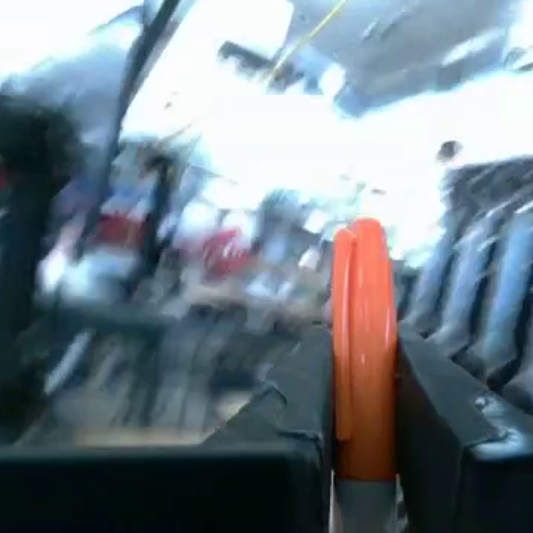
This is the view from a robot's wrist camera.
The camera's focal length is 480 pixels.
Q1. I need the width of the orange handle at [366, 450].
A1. The true width of the orange handle at [366, 450] is 1.2cm.

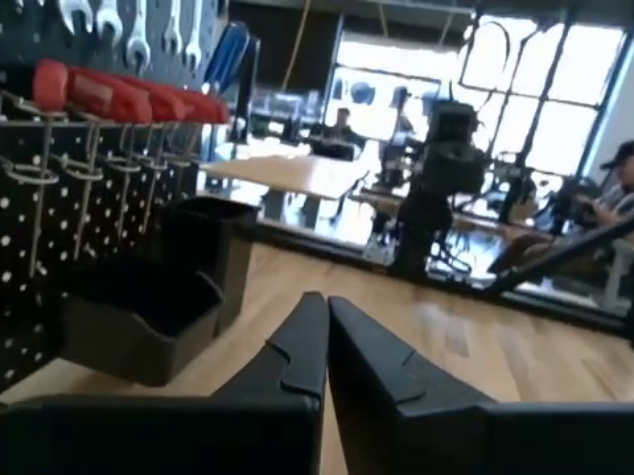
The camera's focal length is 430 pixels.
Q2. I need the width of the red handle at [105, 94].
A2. The true width of the red handle at [105, 94] is 2.9cm.

